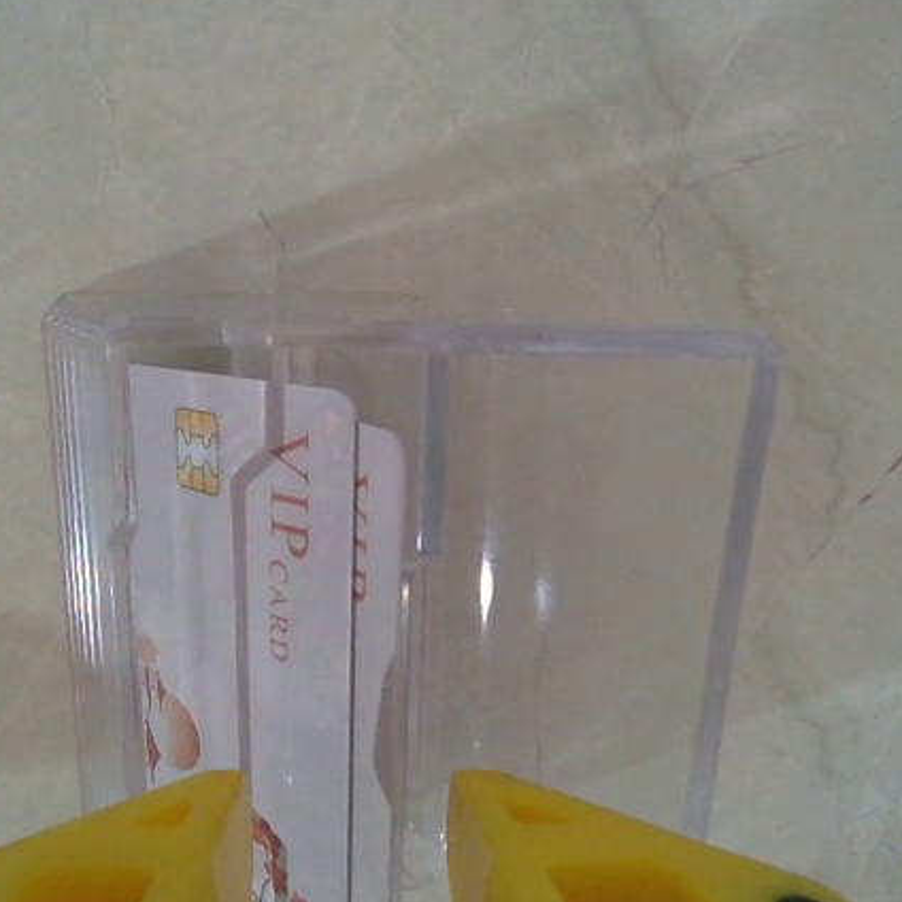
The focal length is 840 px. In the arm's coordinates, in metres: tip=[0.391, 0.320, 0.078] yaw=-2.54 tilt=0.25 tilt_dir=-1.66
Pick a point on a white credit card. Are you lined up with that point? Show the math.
White credit card: pixel (377, 573)
Where the gripper would land: (332, 751)
Offset right in the picture ~ 0.006 m
Offset up in the picture ~ 0.025 m
Picture right, in the arm's axes = (cos(yaw), sin(yaw)) = (cos(-2.54), sin(-2.54)) = (-0.824, -0.566)
Picture up, in the arm's axes = (-sin(yaw), cos(yaw)) = (0.566, -0.824)
Move = offset right * picture right + offset up * picture up = 0.006 * (-0.824, -0.566) + 0.025 * (0.566, -0.824) = (0.009, -0.024) m
New position = tip + move = (0.391, 0.320) + (0.009, -0.024) = (0.400, 0.296) m
Distance to move = sqrt(0.009**2 + (-0.024)**2) = 0.026 m
Lined up (within 0.02 m)? 0.026 >= 0.02, so no
